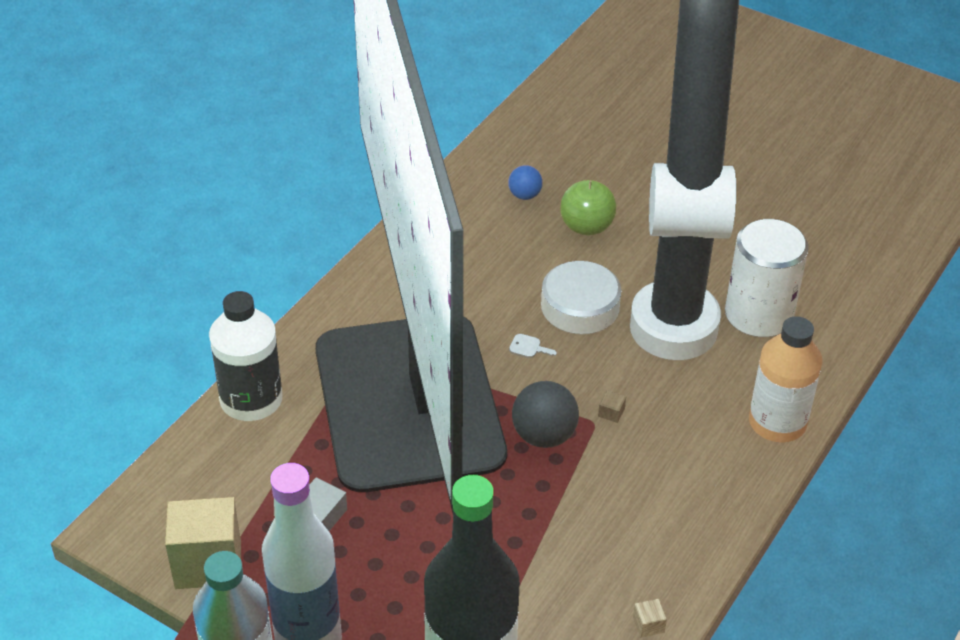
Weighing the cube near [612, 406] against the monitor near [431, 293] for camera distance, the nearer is the monitor.
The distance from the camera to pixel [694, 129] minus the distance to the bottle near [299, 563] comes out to 0.7 ft.
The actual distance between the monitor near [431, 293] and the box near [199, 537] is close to 1.1 ft.
